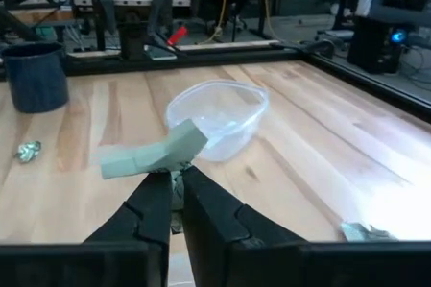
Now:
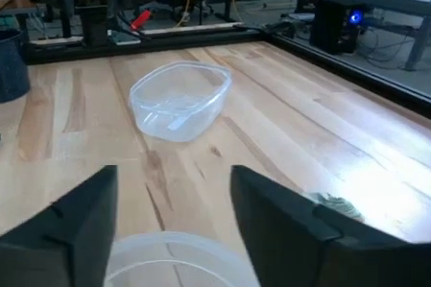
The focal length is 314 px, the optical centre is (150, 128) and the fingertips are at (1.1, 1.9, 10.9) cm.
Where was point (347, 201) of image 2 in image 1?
[391, 234]
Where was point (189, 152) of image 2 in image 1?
[224, 172]
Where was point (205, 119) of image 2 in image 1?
[241, 139]
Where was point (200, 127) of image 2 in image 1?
[235, 147]
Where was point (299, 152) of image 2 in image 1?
[339, 178]
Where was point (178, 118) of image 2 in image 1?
[213, 137]
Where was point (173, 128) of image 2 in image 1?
[208, 146]
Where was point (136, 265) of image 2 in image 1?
[178, 283]
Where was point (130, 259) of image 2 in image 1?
[176, 276]
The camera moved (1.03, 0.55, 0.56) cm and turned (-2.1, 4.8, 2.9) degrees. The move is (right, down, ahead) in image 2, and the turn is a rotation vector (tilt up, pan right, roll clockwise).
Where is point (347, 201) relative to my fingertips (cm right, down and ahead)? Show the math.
In image 1: (391, 234)
Lens distortion: small
With the camera's turn undone = (391, 234) rotated by (2.1, -4.8, -2.9) degrees = (354, 205)
Parallax in x = 354 - 347 = 7 px, too small to triangulate
Estimated depth ~ 26.2 cm
Right of the camera ~ 16.6 cm
Down from the camera ~ 6.1 cm
From the fingertips = (right, down, depth) - fingertips = (16.6, 6.1, 26.2) - (1.1, 1.9, 10.9) = (15.5, 4.2, 15.3) cm
Would closing now pinch that exact spot? no
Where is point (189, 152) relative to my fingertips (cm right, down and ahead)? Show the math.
In image 1: (224, 172)
Lens distortion: small
With the camera's turn undone = (224, 172) rotated by (2.1, -4.8, -2.9) degrees = (198, 157)
Parallax in x = 198 - 189 = 9 px, too small to triangulate
Estimated depth ~ 33.5 cm
Right of the camera = (x - centre x) * depth / focal length = (189 - 150) * 33.5 / 314 = 4.2 cm
Down from the camera = (y - centre y) * depth / focal length = (152 - 128) * 33.5 / 314 = 2.6 cm
From the fingertips = (right, down, depth) - fingertips = (4.2, 2.6, 33.5) - (1.1, 1.9, 10.9) = (3.1, 0.7, 22.6) cm
Would closing now pinch that exact spot? no
